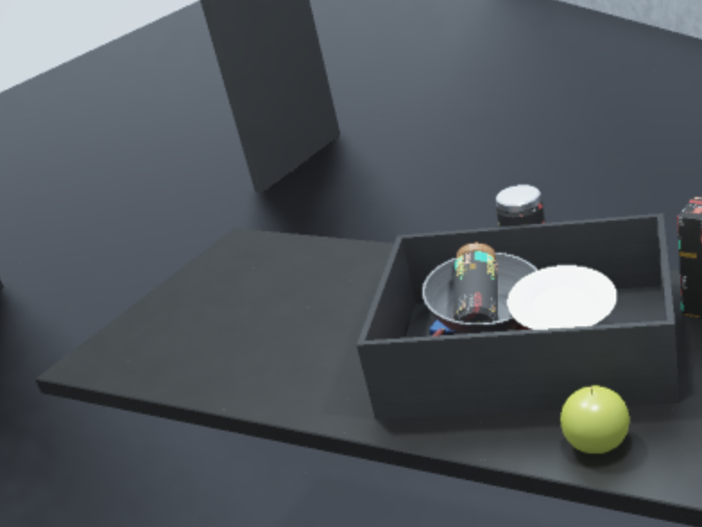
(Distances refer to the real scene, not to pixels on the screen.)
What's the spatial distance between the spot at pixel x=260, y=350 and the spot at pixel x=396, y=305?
Approx. 0.8 feet.
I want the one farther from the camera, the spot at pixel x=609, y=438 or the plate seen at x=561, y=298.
The plate seen at x=561, y=298.
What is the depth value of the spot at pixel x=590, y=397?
Approx. 3.8 feet.
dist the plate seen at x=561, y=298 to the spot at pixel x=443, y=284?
Approx. 0.6 feet.
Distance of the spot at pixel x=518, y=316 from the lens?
Approx. 4.3 feet.
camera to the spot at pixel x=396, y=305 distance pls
Approx. 4.8 feet.
